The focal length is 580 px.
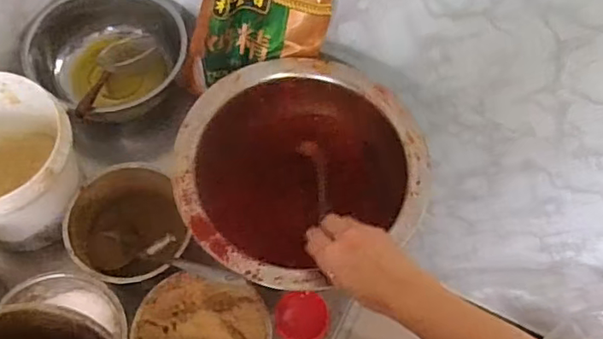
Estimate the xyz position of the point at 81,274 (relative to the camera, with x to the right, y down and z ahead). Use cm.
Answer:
(-25.8, 12.3, 67.2)

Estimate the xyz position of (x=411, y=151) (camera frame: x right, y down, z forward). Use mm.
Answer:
(131, -21, 695)

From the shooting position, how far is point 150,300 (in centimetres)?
66.5

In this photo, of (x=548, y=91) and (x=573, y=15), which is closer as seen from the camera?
(x=573, y=15)

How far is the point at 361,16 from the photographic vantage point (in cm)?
73.2

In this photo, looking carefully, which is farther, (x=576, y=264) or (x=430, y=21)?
(x=576, y=264)

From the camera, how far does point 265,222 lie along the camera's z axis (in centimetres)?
80.5

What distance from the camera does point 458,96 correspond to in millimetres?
770

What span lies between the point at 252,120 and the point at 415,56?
227mm

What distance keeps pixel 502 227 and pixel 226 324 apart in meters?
0.546

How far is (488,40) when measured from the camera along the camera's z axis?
67.4cm

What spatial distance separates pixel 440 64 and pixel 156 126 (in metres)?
0.464

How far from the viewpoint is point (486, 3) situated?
24.91 inches

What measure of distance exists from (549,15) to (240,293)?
0.455 m

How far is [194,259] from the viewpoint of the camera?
0.691 meters

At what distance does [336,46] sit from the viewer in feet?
2.586

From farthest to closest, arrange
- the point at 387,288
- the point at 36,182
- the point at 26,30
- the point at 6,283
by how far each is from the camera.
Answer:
the point at 26,30
the point at 6,283
the point at 36,182
the point at 387,288

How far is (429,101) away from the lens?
0.796 m

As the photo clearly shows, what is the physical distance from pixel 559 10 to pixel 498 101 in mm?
173

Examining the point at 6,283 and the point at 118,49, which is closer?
the point at 6,283

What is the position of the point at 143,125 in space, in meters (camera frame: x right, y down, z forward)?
(-0.257, -0.071, 0.938)

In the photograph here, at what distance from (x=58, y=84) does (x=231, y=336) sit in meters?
0.459

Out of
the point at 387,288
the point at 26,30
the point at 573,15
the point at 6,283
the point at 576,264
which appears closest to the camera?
the point at 387,288
